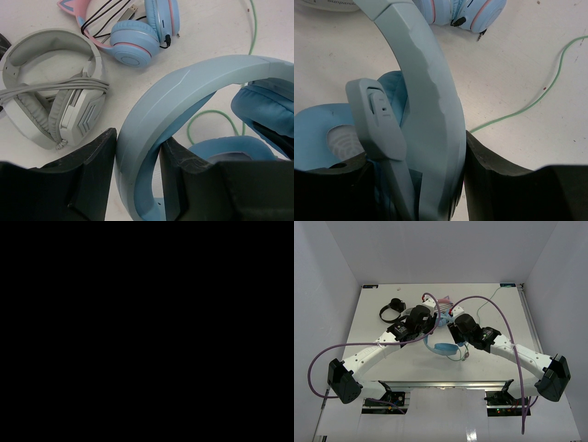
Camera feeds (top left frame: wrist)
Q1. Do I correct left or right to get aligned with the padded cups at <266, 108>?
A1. right

